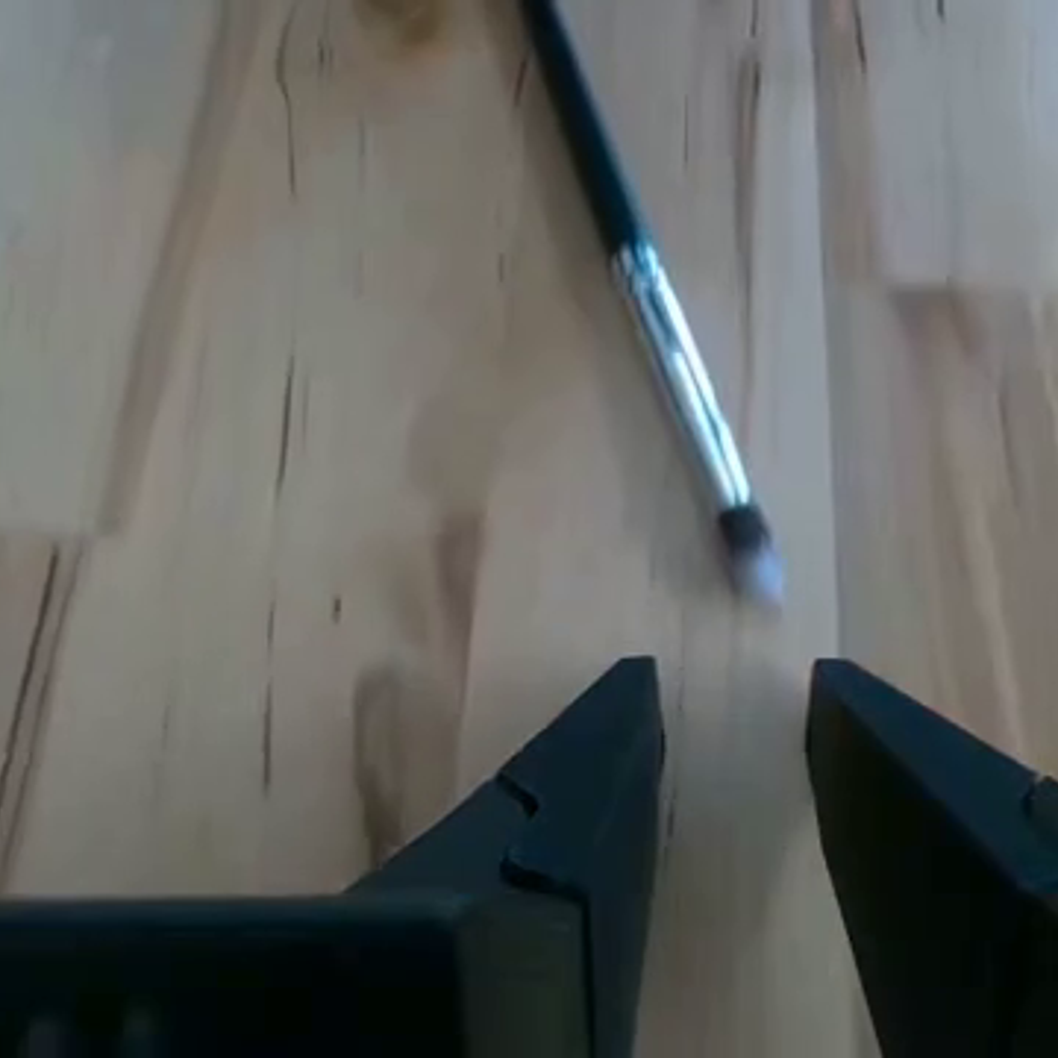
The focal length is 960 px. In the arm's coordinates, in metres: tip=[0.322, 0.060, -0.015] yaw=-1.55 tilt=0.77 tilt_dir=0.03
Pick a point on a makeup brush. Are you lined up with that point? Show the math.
Makeup brush: pixel (753, 562)
Spot straight below the gripper: (750, 692)
Gap right in the picture ≈ 0.000 m
Gap up in the picture ≈ 0.015 m
Picture right, in the arm's axes = (cos(yaw), sin(yaw)) = (cos(-1.55), sin(-1.55)) = (0.021, -1.000)
Picture up, in the arm's axes = (-sin(yaw), cos(yaw)) = (1.000, 0.021)
Move = gap right × picture right + gap up × picture up = 0.000 × (0.021, -1.000) + 0.015 × (1.000, 0.021) = (0.015, 0.000) m
Target = tip + move = (0.322, 0.060) + (0.015, 0.000) = (0.337, 0.060) m
Distance to move = √(0.015² + 0.000²) = 0.015 m
Lined up (within 0.02 m)? 0.015 < 0.02, so yes
